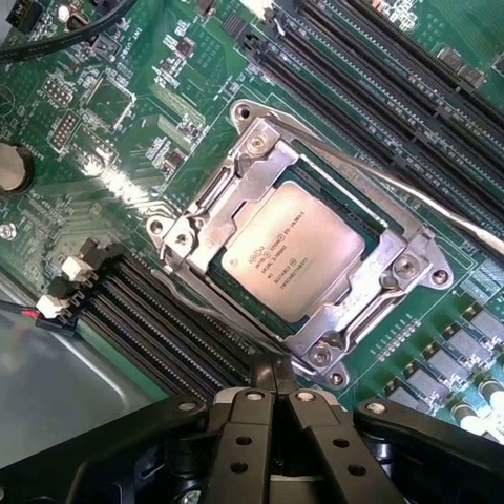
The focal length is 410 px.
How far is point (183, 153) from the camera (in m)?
0.16
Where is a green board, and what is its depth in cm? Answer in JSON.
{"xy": [113, 95], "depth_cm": 16.2}
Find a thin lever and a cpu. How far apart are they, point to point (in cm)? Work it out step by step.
Thin lever: at (437, 208), depth ≈ 14.4 cm
Cpu: at (294, 250), depth ≈ 15.2 cm
Offset across the image ≈ 5.1 cm
Depth offset = 15.2 - 14.4 = 0.8 cm
Straight-line distance = sqrt(offset across the image^2 + depth offset^2) = sqrt(5.1^2 + 0.8^2) = 5.2 cm
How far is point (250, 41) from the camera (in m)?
0.13
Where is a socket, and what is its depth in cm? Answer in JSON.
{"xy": [218, 194], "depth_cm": 15.5}
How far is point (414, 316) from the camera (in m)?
0.15
